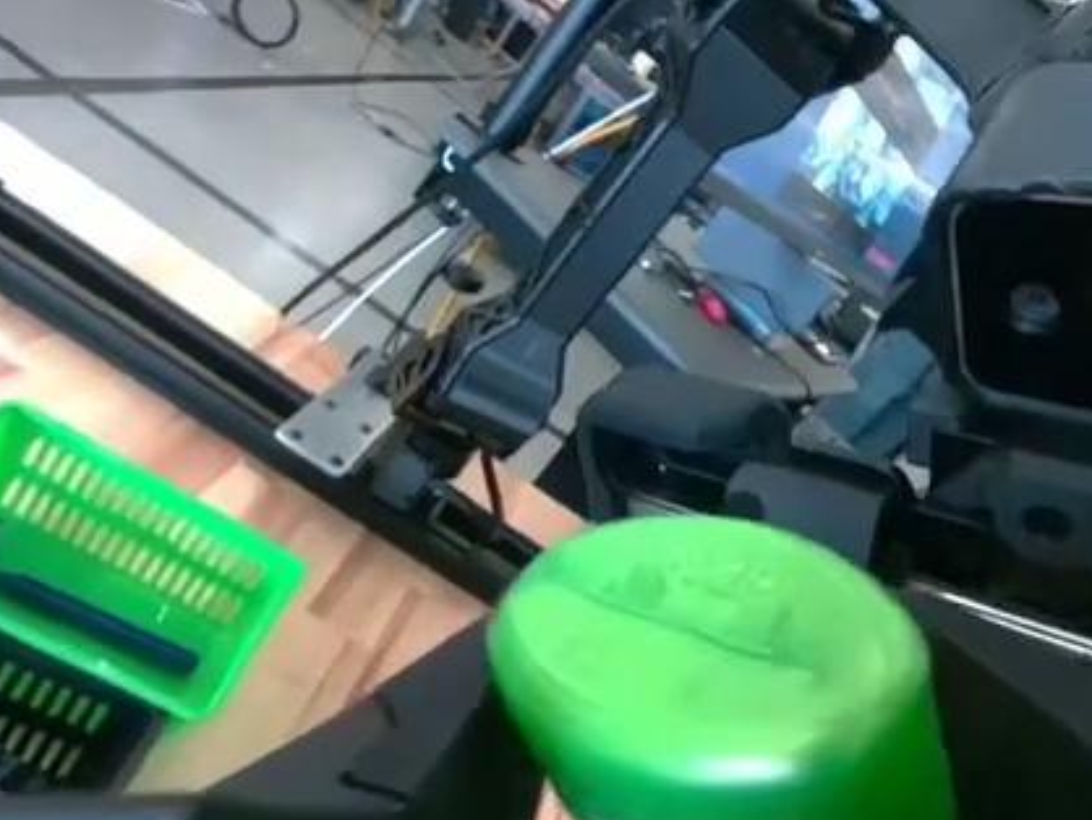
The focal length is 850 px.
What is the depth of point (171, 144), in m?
2.396
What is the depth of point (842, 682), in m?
0.076
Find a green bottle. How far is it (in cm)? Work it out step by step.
Position in the image: (711, 659)
Edges: (544, 767), (932, 707)
Apparent size = √((932 - 544)² + (767 - 707)²) = 393 px
True size ≈ 3.6 cm
Distance = focal length · true size / apparent size = 850 · 3.6 / 393 = 7.8 cm
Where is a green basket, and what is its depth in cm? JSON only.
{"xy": [113, 536], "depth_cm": 40.9}
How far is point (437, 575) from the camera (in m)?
0.580
